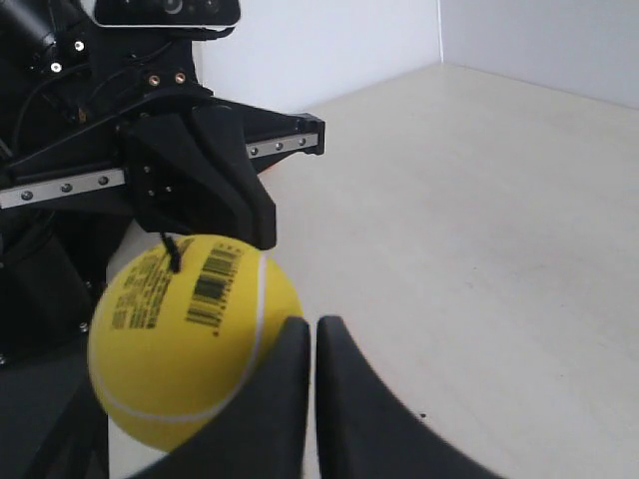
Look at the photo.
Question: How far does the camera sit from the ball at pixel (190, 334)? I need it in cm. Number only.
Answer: 11

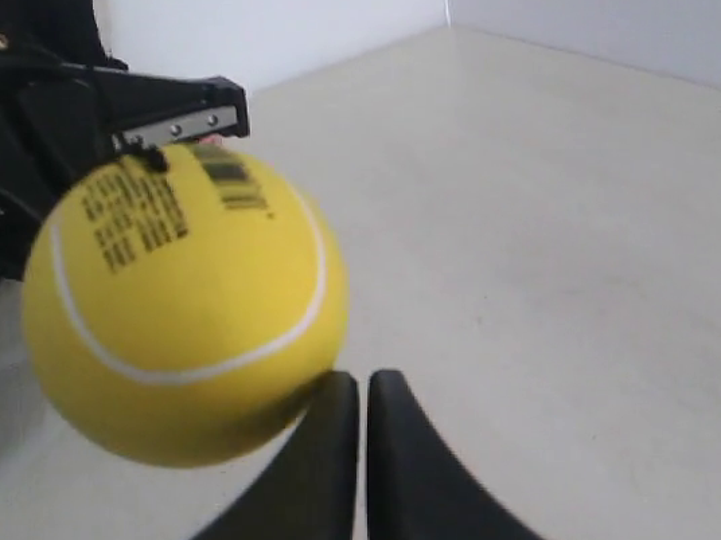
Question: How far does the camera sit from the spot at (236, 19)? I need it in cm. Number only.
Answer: 76

